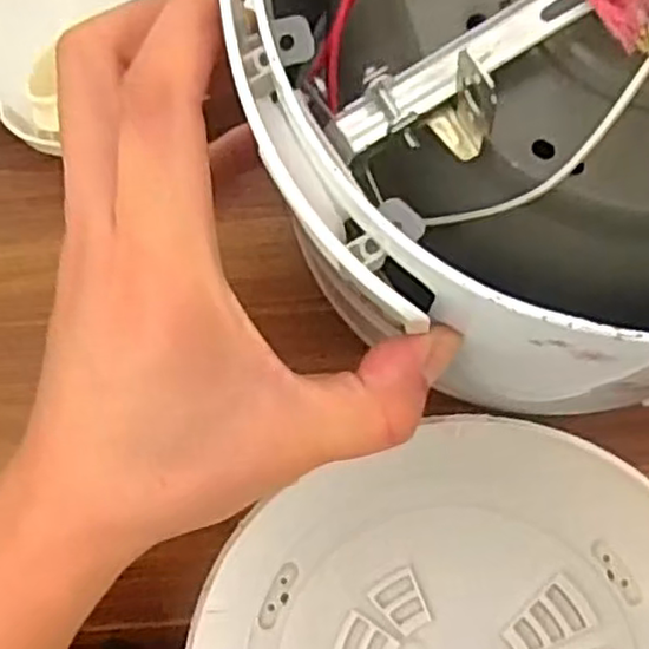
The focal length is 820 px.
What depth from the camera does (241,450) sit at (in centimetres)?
21.7

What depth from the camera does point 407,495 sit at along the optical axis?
0.326 meters

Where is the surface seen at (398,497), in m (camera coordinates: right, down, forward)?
(0.029, 0.071, 0.326)

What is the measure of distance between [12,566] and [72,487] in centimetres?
3.1

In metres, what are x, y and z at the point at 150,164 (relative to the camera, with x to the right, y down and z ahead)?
(-0.043, -0.037, 0.203)

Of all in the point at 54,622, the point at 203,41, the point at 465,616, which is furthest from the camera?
the point at 465,616

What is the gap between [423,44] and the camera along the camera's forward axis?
0.220m

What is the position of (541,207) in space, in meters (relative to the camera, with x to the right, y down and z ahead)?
(0.054, -0.028, 0.217)

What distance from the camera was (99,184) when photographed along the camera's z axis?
212 mm

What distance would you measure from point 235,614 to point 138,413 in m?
0.127

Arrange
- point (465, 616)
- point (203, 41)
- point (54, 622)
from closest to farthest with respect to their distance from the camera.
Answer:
point (203, 41), point (54, 622), point (465, 616)

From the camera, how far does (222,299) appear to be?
0.206 meters

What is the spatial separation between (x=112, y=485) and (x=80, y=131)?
0.307 feet

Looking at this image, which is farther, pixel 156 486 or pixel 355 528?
pixel 355 528

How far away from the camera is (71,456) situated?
22.1cm

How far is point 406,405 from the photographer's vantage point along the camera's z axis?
0.214 metres

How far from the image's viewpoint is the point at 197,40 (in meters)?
0.207

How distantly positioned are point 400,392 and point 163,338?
0.063m

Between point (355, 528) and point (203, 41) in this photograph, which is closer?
point (203, 41)

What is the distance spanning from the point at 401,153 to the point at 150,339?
8.7cm

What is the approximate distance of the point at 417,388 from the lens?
8.54 inches

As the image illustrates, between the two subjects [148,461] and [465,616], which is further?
[465,616]
